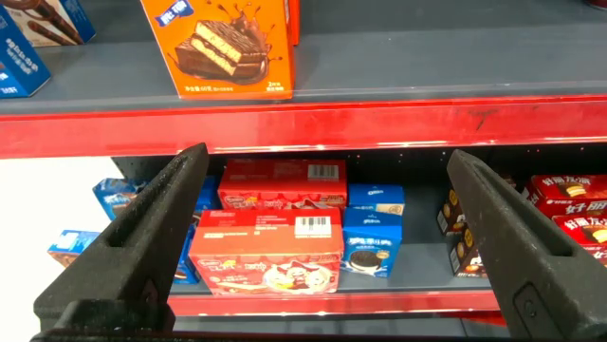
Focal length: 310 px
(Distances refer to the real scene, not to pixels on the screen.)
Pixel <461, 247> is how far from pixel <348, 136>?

16.2 inches

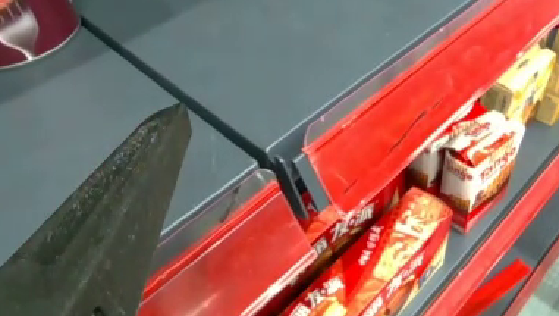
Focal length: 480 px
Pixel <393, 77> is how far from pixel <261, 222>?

3.9 inches

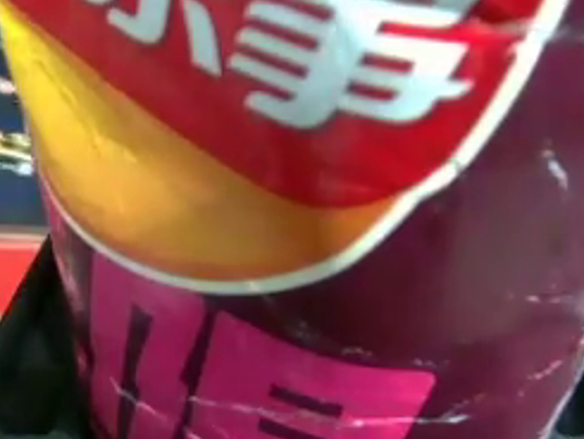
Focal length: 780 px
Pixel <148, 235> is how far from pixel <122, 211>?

0.1 inches

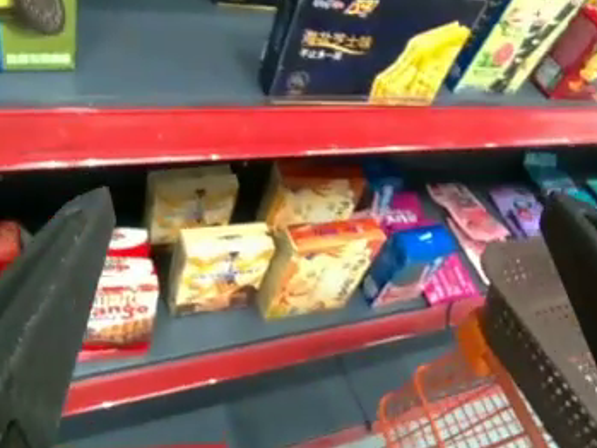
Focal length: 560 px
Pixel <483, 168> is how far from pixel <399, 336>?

17.1 inches

